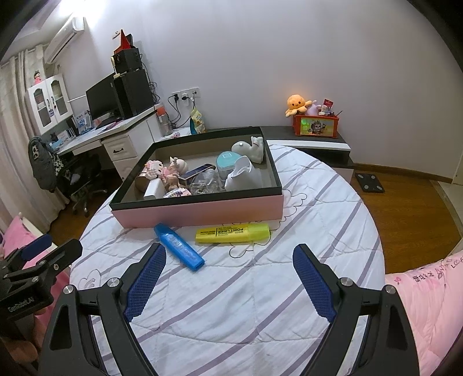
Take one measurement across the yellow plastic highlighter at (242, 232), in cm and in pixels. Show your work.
Physical size ≈ 10.1 cm
Endpoints: (195, 235), (269, 231)
Apparent size = √((269 - 195)² + (235 - 231)²) = 74 px
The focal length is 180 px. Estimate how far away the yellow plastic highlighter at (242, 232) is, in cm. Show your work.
Depth = focal length · physical size / apparent size = 180 · 10.1 / 74 = 24.6 cm
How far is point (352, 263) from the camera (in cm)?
17.4
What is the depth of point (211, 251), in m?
0.233
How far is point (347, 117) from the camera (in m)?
1.103
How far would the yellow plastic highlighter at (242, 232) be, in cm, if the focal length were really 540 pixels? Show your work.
Depth = focal length · physical size / apparent size = 540 · 10.1 / 74 = 73.7 cm
